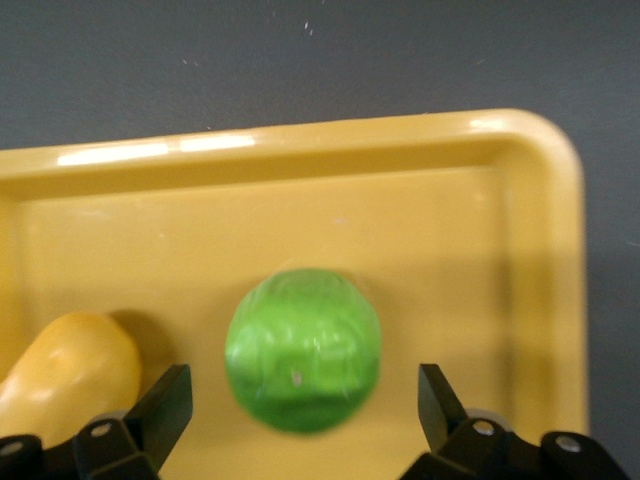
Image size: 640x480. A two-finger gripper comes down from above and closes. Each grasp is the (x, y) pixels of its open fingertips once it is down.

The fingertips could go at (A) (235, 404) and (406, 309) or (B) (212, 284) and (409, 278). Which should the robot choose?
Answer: A

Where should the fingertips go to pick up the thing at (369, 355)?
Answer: [[210, 320], [399, 369]]

